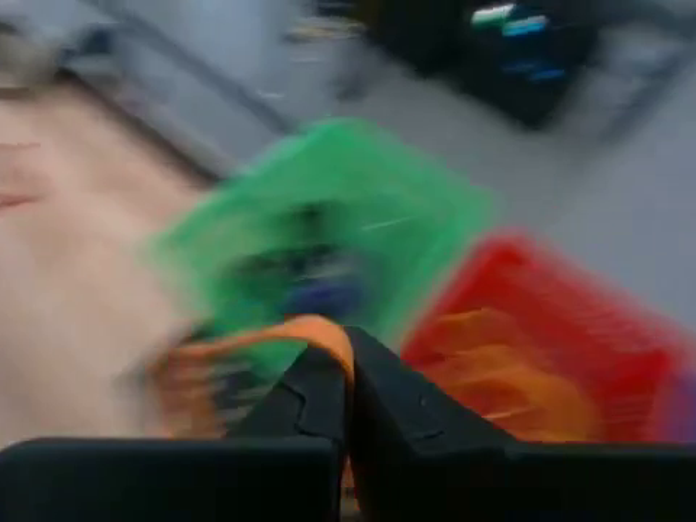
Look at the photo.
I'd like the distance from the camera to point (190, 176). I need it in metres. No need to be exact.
0.50 metres.
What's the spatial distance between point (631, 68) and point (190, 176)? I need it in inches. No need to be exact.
108 inches.
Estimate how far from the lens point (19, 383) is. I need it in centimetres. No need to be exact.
33 centimetres.
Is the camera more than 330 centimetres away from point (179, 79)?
No.
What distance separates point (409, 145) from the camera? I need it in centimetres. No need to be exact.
198 centimetres.
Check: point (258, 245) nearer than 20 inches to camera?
Yes.
